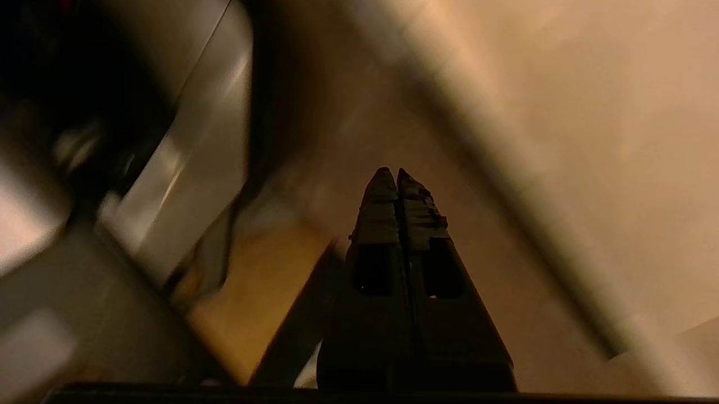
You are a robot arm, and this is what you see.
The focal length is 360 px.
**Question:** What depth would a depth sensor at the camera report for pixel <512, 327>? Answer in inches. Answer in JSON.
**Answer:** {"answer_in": 25.9}

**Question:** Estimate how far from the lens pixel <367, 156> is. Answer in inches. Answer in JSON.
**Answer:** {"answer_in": 23.3}

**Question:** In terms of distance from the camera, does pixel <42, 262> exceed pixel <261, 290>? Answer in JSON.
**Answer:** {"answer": false}

